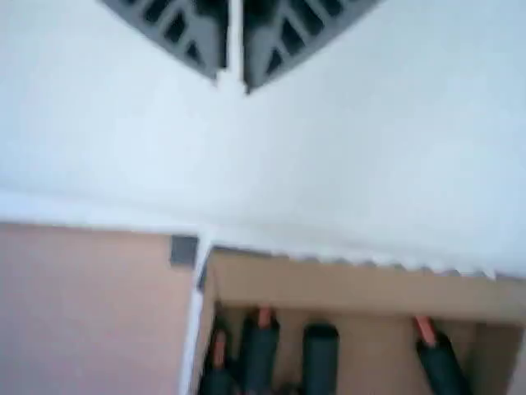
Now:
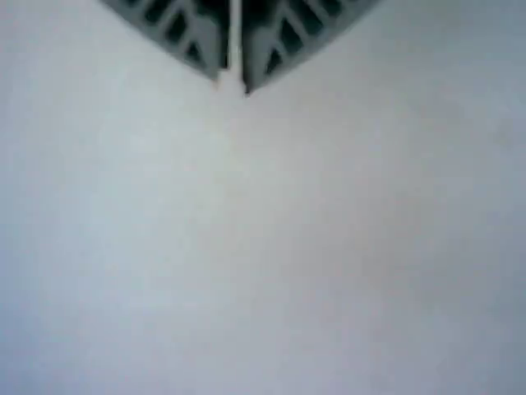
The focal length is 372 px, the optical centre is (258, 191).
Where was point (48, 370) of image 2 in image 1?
out of view
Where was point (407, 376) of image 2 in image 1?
out of view
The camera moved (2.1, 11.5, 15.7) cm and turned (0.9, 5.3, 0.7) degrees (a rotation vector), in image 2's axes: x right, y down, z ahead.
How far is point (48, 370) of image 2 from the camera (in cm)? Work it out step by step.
In image 1: out of view, so can't triangulate
Depth by eye ~ 16.7 cm
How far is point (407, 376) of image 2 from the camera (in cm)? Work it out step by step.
In image 1: out of view, so can't triangulate
Depth by eye ~ 15.4 cm
